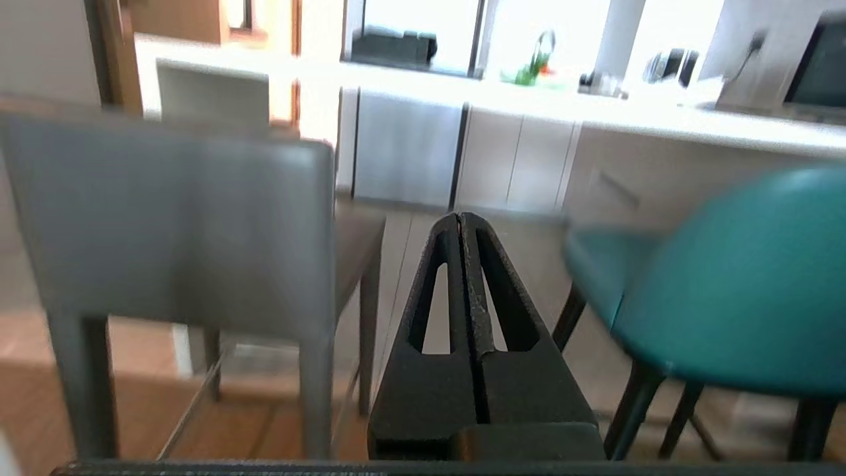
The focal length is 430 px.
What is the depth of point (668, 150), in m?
1.591
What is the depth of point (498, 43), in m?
2.888
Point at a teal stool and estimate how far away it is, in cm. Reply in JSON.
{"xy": [740, 283], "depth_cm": 47.7}
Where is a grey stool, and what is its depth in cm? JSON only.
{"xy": [172, 218], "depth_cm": 46.7}
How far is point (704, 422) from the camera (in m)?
1.241
